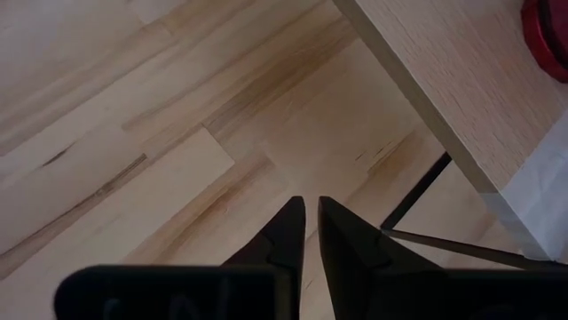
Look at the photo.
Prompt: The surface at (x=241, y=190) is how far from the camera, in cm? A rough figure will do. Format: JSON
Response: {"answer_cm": 25}

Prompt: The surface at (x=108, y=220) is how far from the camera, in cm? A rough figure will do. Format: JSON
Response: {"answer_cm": 22}

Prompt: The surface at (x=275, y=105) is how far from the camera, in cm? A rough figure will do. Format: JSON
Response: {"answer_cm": 27}

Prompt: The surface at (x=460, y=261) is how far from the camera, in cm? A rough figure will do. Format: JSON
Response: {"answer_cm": 30}

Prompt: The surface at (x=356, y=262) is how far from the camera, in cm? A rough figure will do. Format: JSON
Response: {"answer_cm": 6}

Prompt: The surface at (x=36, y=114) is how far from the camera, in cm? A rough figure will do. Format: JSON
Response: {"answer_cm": 22}

